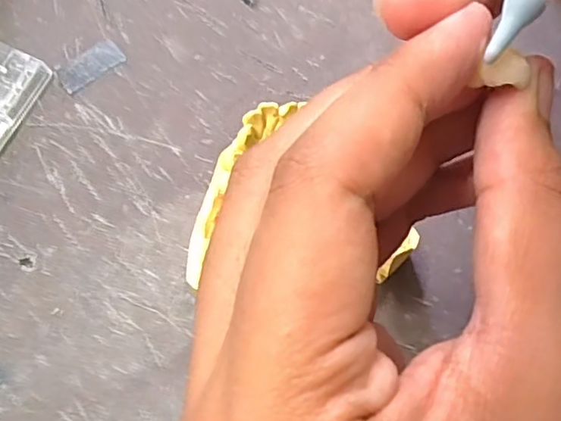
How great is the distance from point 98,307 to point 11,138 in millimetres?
65

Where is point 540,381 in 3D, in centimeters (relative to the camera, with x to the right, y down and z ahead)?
(3.7, 2.4, 8.1)

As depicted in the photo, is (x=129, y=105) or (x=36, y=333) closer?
(x=36, y=333)

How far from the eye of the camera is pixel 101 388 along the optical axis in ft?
0.55

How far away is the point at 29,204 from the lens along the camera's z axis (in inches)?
7.23

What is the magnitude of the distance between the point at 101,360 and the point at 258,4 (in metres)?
0.13

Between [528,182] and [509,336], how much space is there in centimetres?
2.5

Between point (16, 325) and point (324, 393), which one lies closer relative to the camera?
point (324, 393)

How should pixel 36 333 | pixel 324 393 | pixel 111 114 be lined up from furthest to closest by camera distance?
pixel 111 114 → pixel 36 333 → pixel 324 393

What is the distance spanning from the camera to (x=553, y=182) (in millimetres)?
92

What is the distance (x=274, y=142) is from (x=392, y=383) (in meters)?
0.04

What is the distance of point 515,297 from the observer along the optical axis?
0.09 m

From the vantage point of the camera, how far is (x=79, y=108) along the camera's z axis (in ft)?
0.63

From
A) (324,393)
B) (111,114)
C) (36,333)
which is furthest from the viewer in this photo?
(111,114)

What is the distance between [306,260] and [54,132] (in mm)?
143

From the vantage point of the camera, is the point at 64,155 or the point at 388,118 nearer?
the point at 388,118

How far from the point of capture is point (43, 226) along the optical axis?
0.18 m

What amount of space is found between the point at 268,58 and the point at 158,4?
46 mm

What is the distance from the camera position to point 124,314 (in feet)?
0.57

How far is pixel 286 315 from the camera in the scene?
0.241 feet

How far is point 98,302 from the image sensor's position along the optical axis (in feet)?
0.57

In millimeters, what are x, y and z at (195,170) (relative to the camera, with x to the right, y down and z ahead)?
(-28, -13, 187)

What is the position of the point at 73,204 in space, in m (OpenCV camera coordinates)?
(-0.067, -0.002, 0.184)
